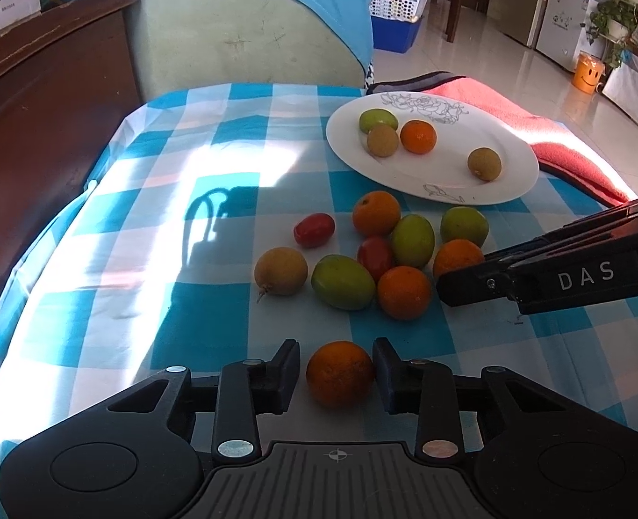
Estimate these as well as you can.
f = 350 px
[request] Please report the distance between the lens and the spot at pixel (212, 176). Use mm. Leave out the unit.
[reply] 281
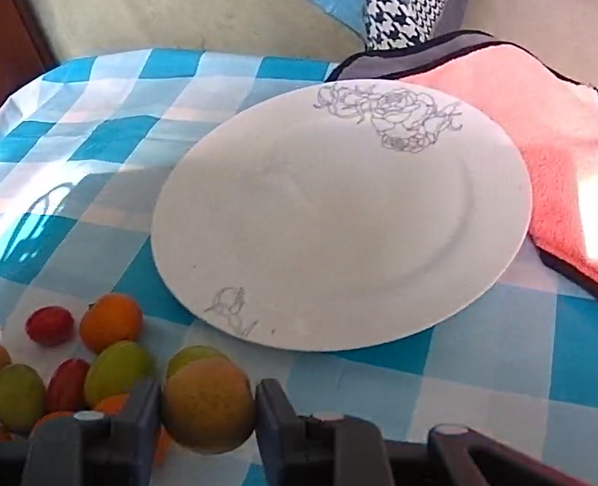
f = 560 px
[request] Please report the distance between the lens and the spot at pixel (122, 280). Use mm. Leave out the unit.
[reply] 300
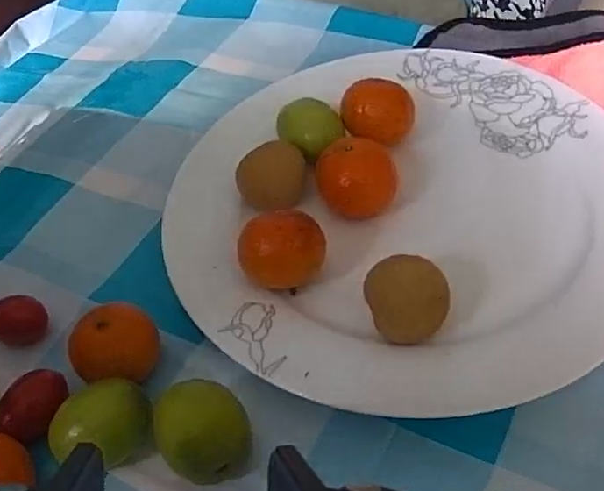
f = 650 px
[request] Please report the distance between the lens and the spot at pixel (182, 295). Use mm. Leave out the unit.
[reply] 233
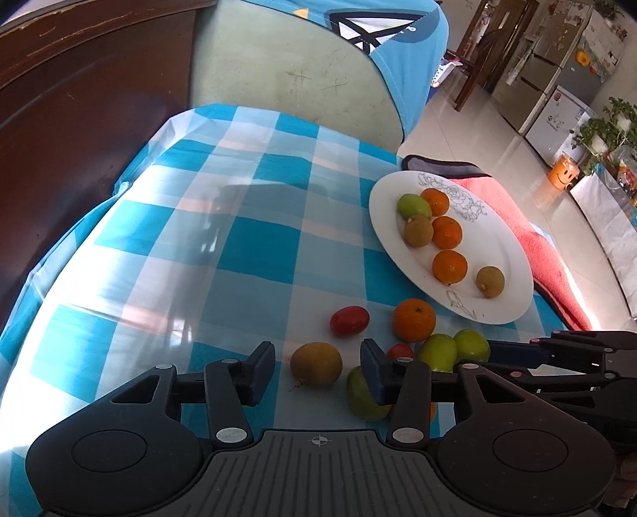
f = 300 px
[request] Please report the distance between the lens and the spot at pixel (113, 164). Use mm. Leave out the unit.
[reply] 226
